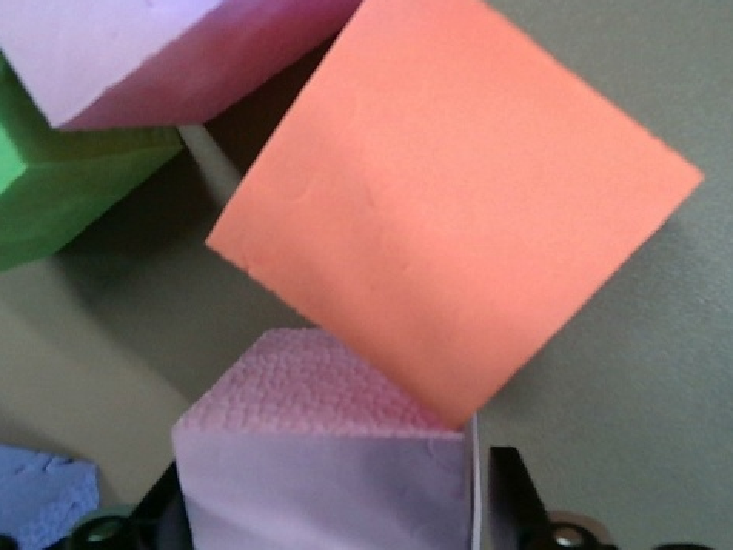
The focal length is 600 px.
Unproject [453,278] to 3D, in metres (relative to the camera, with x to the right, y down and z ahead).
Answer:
(0.015, 0.000, 0.101)

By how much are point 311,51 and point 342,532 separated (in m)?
0.116

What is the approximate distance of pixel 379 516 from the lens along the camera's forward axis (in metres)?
0.118

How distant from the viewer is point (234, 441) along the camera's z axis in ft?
0.394

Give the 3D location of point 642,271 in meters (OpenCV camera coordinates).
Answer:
(0.072, -0.001, 0.153)

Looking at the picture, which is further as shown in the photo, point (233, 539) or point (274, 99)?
point (274, 99)

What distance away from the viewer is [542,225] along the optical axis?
0.314 ft

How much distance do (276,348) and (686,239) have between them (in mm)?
110

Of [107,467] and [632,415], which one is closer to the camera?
[632,415]

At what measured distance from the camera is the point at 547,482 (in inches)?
6.87

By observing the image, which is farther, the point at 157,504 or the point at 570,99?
the point at 157,504

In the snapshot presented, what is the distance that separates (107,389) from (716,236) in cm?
18.6

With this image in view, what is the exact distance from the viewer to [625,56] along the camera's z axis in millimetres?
140

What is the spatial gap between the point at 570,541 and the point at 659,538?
0.084 m

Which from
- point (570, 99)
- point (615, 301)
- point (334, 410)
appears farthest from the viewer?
point (615, 301)

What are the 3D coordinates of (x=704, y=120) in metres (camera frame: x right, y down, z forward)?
(0.082, -0.037, 0.140)

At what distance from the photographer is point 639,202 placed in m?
0.092

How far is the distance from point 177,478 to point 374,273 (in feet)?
0.233

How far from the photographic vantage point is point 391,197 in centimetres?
10.0

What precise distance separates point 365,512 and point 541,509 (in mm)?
37

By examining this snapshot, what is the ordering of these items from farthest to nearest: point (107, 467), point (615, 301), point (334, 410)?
point (107, 467), point (615, 301), point (334, 410)

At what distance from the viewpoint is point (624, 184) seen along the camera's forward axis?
92 mm

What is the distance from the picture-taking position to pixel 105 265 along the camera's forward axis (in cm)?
18.5
